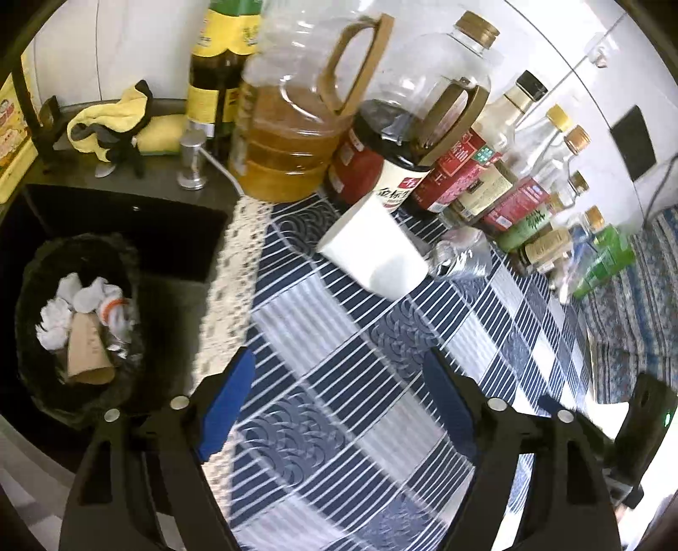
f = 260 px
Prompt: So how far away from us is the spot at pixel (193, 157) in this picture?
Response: Estimated at 20.6 centimeters.

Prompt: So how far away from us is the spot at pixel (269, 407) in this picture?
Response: Estimated at 19.0 centimeters.

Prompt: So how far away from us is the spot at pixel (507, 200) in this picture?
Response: Estimated at 31.0 centimeters.

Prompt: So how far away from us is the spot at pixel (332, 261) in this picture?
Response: Estimated at 23.8 centimeters.

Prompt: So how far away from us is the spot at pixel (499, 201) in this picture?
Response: Estimated at 31.5 centimeters.

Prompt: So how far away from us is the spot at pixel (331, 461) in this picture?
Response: Estimated at 18.8 centimeters.

